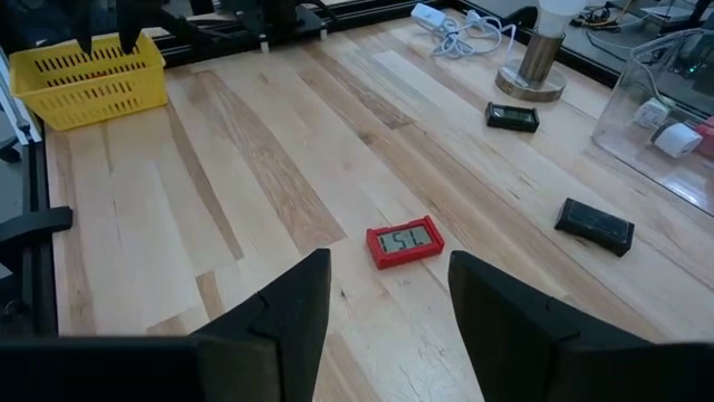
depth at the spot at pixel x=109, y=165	0.388 metres.
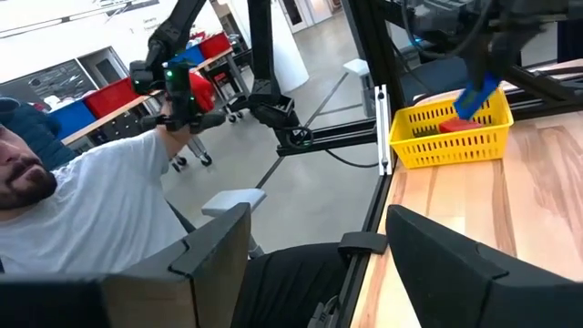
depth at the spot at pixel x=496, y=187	0.354 metres.
